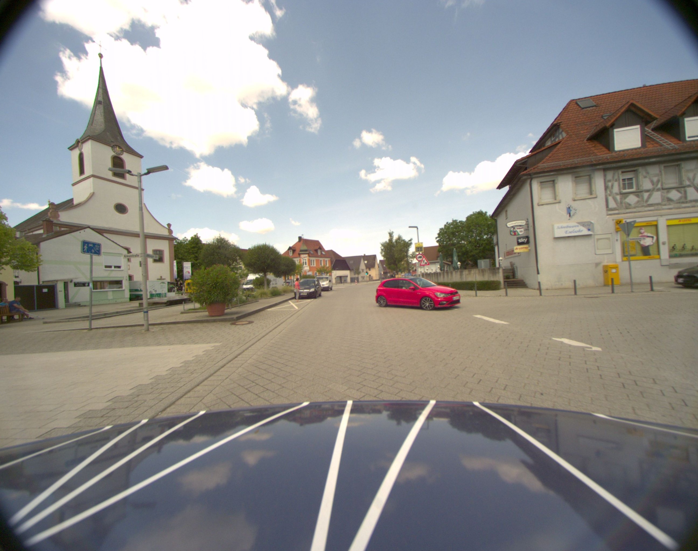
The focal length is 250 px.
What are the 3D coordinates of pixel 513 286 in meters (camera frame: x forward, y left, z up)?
(17.95, -11.93, -0.63)

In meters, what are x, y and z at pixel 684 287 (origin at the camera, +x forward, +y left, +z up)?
(11.70, -15.98, -0.43)

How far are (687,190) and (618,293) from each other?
841 centimetres

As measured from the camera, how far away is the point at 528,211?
16149mm

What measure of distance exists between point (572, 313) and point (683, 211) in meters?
13.7

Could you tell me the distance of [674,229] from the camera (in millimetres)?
14063

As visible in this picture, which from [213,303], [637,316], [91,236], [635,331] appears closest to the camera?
[635,331]

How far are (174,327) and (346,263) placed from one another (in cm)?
6815

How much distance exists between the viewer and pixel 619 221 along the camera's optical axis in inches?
564

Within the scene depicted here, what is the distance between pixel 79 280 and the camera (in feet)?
80.9

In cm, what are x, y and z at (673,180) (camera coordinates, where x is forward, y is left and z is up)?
(1421, -1875, 567)

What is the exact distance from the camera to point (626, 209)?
47.7ft

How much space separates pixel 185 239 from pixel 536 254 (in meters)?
66.3

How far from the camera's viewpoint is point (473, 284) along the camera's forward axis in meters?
18.7

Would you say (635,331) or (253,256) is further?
(253,256)

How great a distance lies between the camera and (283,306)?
15.3 m

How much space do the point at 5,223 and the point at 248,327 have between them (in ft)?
50.7

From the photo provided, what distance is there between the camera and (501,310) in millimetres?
9702

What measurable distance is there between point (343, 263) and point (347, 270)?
2555 mm

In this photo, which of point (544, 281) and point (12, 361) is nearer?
point (12, 361)

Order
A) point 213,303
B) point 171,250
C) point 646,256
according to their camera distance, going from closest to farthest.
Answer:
point 213,303, point 646,256, point 171,250

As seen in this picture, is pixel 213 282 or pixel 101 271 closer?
pixel 213 282

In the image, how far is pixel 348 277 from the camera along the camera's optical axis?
7683 centimetres
